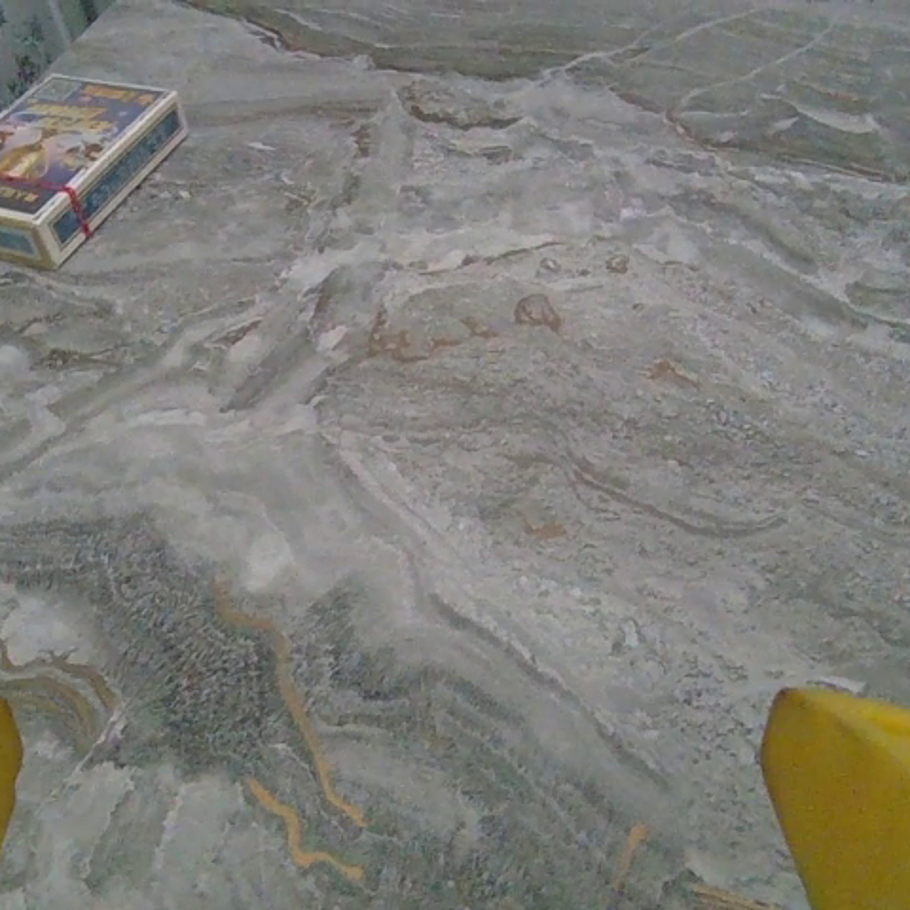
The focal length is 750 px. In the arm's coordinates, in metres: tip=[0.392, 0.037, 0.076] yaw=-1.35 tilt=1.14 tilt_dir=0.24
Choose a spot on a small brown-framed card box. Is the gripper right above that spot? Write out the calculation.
Small brown-framed card box: at (44, 165)
Where the gripper would land: (400, 844)
Gap right in the picture ≈ -0.120 m
Gap up in the picture ≈ 0.211 m
Picture right, in the arm's axes = (cos(yaw), sin(yaw)) = (cos(-1.35), sin(-1.35)) = (0.219, -0.976)
Picture up, in the arm's axes = (-sin(yaw), cos(yaw)) = (0.976, 0.219)
Move = gap right · picture right + gap up · picture up = -0.120 · (0.219, -0.976) + 0.211 · (0.976, 0.219) = (0.180, 0.163) m
Target = tip + move = (0.392, 0.037) + (0.180, 0.163) = (0.572, 0.200) m
Distance to move = √(0.180² + 0.163²) = 0.243 m
Lined up (within 0.02 m)? 0.243 ≥ 0.02, so no
